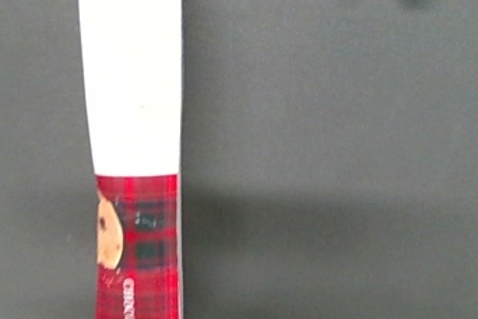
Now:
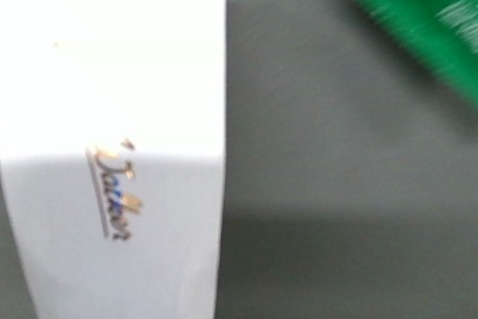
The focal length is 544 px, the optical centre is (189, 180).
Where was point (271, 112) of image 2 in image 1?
out of view
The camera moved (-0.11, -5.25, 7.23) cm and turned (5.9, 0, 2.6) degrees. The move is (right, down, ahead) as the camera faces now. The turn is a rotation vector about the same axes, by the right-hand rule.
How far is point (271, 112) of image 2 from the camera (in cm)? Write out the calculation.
Same point in image 1: out of view, so can't triangulate
Estimated depth ≈ 21.9 cm
